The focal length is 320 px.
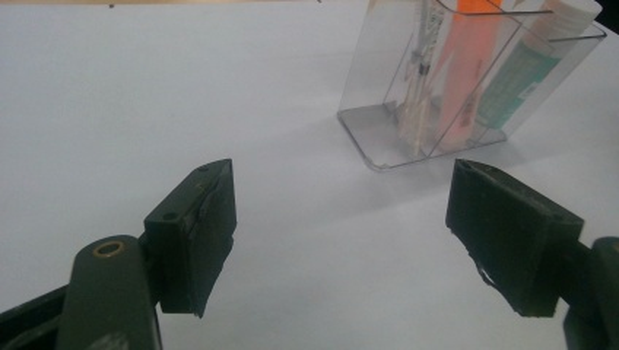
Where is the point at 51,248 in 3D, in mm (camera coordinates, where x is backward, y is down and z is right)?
(-142, 33, -116)

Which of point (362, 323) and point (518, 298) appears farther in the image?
point (362, 323)

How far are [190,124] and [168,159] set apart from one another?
0.102 feet

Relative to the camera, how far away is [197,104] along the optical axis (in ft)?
0.710

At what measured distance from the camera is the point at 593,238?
0.197 meters

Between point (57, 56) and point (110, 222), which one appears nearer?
point (110, 222)

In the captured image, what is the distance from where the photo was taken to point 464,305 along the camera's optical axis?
0.156 meters

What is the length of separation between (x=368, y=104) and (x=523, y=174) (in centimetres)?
12.7

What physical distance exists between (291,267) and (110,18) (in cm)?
26.2

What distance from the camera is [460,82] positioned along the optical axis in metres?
0.157

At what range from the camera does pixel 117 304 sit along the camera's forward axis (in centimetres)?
4.9

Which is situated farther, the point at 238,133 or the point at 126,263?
the point at 238,133

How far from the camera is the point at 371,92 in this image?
7.39 inches

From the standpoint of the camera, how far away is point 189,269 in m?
0.068

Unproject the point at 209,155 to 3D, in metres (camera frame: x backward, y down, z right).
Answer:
(-0.190, -0.012, -0.060)

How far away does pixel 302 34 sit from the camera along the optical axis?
29.8cm

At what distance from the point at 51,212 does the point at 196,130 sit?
0.086 metres

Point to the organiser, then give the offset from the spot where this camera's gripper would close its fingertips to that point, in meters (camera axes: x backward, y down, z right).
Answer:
[467,80], offset (-0.047, -0.050, 0.070)
